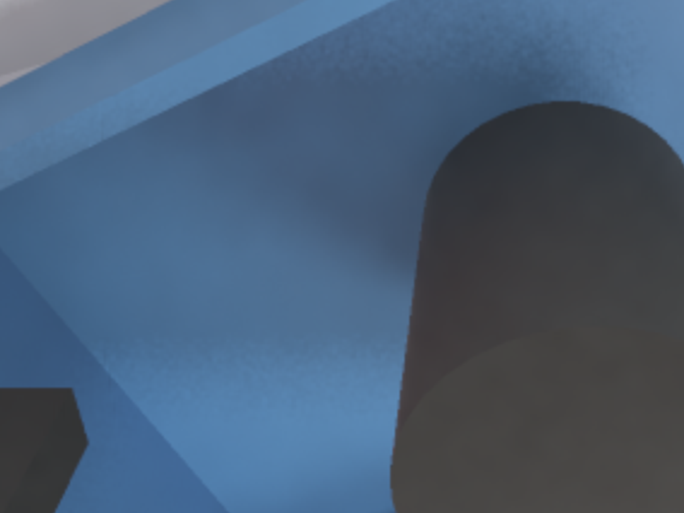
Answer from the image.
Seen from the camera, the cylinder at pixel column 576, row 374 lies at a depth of one hundred two millimetres.
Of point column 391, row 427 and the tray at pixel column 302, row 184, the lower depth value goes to the tray at pixel column 302, row 184.
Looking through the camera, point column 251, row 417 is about one hundred eighty-five millimetres away.
